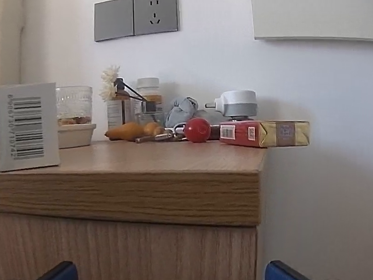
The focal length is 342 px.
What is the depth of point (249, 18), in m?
0.56
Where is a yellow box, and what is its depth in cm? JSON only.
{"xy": [289, 134], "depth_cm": 27.4}
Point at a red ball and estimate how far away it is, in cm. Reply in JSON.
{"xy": [196, 129], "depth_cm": 38.8}
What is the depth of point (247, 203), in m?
0.15
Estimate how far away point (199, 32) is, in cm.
58.5
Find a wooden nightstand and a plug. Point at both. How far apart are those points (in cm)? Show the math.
Wooden nightstand: at (166, 267), depth ~ 17.3 cm
Plug: at (237, 103), depth ~ 53.0 cm
Offset across the image ~ 20.2 cm
Depth offset = 53.0 - 17.3 = 35.7 cm
Total distance = sqrt(offset across the image**2 + depth offset**2) = sqrt(20.2**2 + 35.7**2) = 41.0 cm
